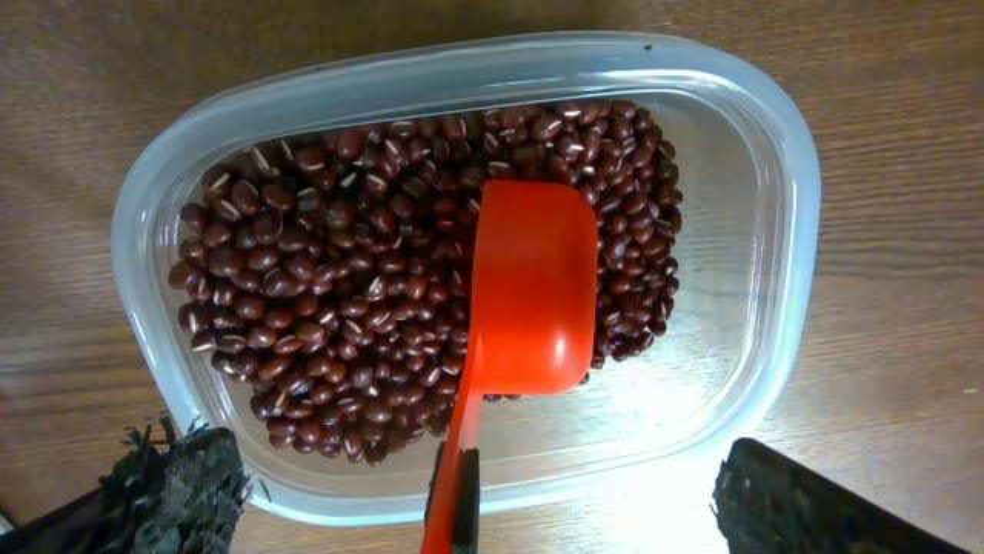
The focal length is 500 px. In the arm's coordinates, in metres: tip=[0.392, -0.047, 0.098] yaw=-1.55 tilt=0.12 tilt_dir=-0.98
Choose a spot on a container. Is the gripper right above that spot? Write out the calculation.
Container: at (648, 423)
Spot straight below the gripper: (471, 341)
Gap right in the image ~ 0.084 m
Gap up in the image ~ -0.080 m
Image right, in the arm's axes = (cos(yaw), sin(yaw)) = (cos(-1.55), sin(-1.55)) = (0.021, -1.000)
Image up, in the arm's axes = (-sin(yaw), cos(yaw)) = (1.000, 0.021)
Move = gap right * image right + gap up * image up = 0.084 * (0.021, -1.000) + (-0.080) * (1.000, 0.021) = (-0.078, -0.086) m
Goal = tip + move = (0.392, -0.047) + (-0.078, -0.086) = (0.314, -0.133) m
Distance to move = sqrt((-0.078)**2 + (-0.086)**2) = 0.116 m
Lined up (within 0.02 m)? 0.116 >= 0.02, so no
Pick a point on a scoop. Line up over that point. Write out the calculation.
Scoop: at (534, 270)
Spot straight below the gripper: (471, 341)
Gap right in the image ~ 0.015 m
Gap up in the image ~ 0.026 m
Image right, in the arm's axes = (cos(yaw), sin(yaw)) = (cos(-1.55), sin(-1.55)) = (0.021, -1.000)
Image up, in the arm's axes = (-sin(yaw), cos(yaw)) = (1.000, 0.021)
Move = gap right * image right + gap up * image up = 0.015 * (0.021, -1.000) + 0.026 * (1.000, 0.021) = (0.026, -0.014) m
Goal = tip + move = (0.392, -0.047) + (0.026, -0.014) = (0.418, -0.061) m
Distance to move = sqrt(0.026**2 + (-0.014)**2) = 0.030 m
Lined up already (within 0.02 m)? 0.030 >= 0.02, so no
